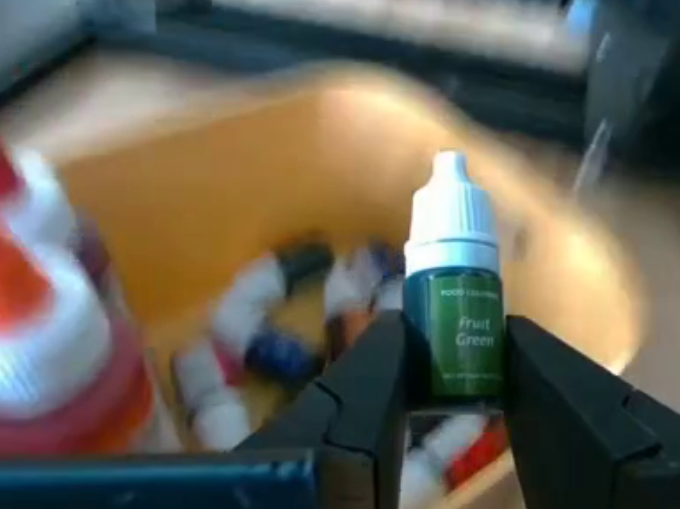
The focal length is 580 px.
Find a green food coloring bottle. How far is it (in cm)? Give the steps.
Position in the image: (454, 298)
Opposite edges: (405, 280), (499, 273)
Span in the image = √((499 − 405)² + (280 − 273)²) = 94 px
Actual span ≈ 1.7 cm
Depth = focal length × actual span / span in the image = 580 × 1.7 / 94 = 10.5 cm
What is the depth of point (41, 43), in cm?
32.8
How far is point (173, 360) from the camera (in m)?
0.19
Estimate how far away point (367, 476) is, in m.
0.06
